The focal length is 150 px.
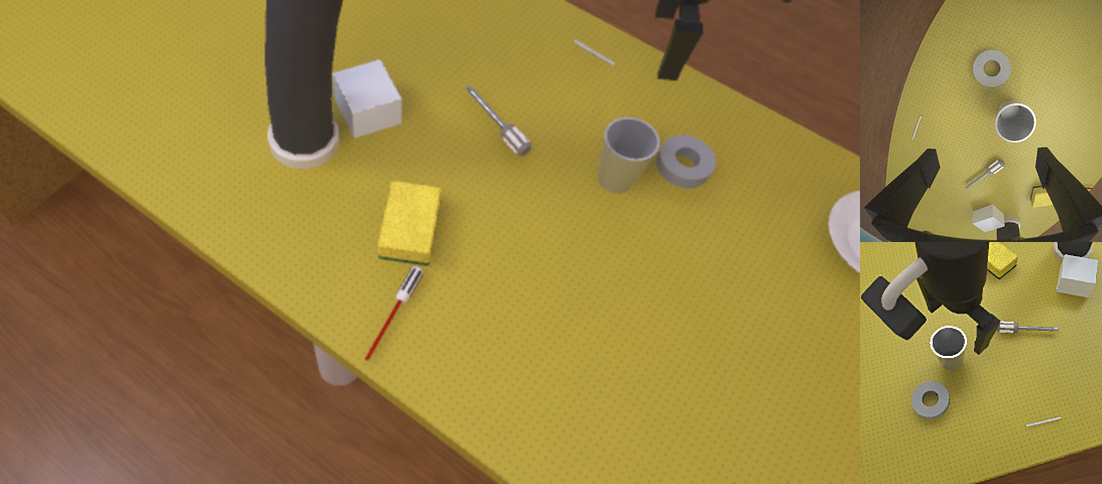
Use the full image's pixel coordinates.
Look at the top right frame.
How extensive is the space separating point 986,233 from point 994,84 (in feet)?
1.795

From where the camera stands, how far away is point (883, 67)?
3.431 feet

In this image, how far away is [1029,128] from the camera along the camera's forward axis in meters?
0.241

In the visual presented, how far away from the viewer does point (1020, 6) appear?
23.4 cm

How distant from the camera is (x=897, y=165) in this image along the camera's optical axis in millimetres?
379

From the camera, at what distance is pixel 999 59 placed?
0.258m

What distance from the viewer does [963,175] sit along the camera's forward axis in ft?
1.207

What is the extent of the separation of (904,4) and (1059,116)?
4.601ft

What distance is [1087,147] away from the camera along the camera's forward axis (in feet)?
1.056

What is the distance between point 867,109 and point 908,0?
3.526 feet

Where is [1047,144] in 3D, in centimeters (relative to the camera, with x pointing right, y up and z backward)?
(15.8, -5.6, -32.5)

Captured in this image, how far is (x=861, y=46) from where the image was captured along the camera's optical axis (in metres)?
0.985

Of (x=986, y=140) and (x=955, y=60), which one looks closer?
(x=955, y=60)

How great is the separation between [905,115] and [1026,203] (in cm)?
42.4

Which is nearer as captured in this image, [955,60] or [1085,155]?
[955,60]

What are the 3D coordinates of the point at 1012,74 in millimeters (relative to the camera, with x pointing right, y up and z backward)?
(63, 95, -282)
